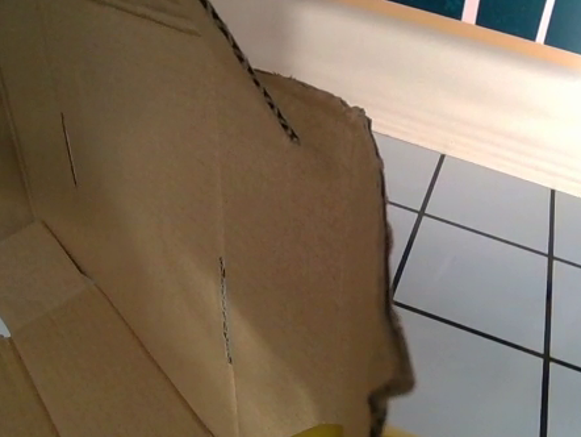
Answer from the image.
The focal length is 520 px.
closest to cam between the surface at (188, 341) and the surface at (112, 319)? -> the surface at (188, 341)
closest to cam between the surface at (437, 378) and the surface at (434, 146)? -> the surface at (437, 378)
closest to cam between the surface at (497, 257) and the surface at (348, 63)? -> the surface at (497, 257)
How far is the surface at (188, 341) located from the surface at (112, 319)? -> 9.0 cm
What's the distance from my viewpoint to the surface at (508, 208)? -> 40.8 cm
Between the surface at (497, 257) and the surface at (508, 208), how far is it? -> 6.6 cm
